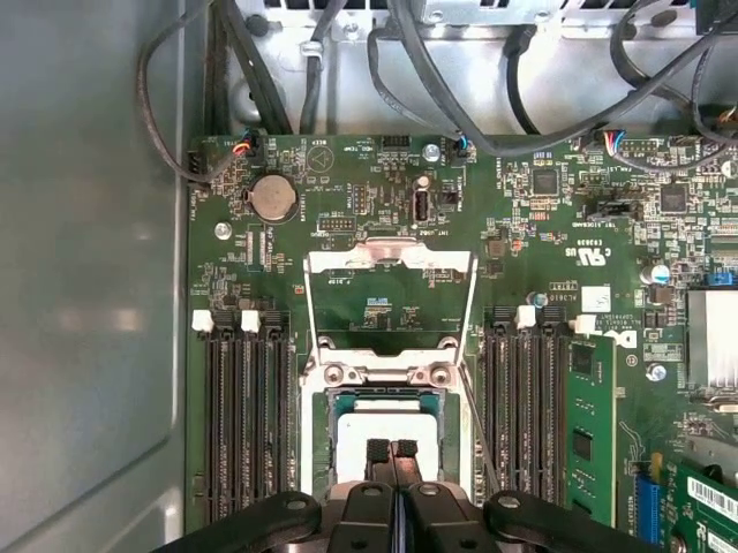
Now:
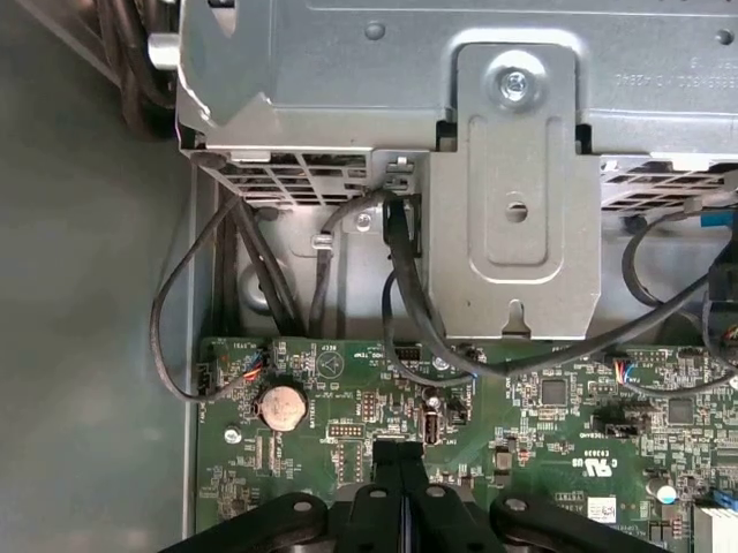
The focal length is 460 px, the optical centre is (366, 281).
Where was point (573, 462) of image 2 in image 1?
[566, 252]
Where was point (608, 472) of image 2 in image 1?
[601, 261]
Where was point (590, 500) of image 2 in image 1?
[584, 289]
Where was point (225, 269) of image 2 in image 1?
[216, 80]
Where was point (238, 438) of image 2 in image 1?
[228, 232]
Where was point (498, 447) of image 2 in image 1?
[491, 237]
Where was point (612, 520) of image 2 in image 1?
[607, 308]
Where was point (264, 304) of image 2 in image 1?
[255, 115]
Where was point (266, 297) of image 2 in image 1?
[257, 103]
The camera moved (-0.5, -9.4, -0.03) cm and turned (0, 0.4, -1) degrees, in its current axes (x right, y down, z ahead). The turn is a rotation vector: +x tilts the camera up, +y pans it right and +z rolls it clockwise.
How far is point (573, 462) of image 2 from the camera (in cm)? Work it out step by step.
Same point in image 1: (566, 252)
Lens distortion: small
Corrected for the turn = (566, 252) rotated by (0, -0.4, 1) degrees = (563, 256)
Shift in y = 256 - 462 = -206 px
Pixels from centre = 256 - 281 = -25 px
Depth = (focal length * move down - pixels from centre * move ahead) / shift = (460 * (-9.4) - (-25) * (-0.03)) / (-206) = (-4324 - 0.75) / (-206) = -4324.75 / (-206) = 21.0 cm
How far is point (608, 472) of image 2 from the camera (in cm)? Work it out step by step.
Same point in image 1: (601, 261)
Lens distortion: small
Corrected for the turn = (601, 261) rotated by (0, -0.4, 1) degrees = (597, 265)
Shift in y = 265 - 472 = -207 px
Pixels from centre = 265 - 281 = -16 px
Depth = (focal length * move down - pixels from centre * move ahead) / shift = (460 * (-9.4) - (-16) * (-0.03)) / (-207) = (-4324 - 0.48) / (-207) = -4324.48 / (-207) = 20.9 cm
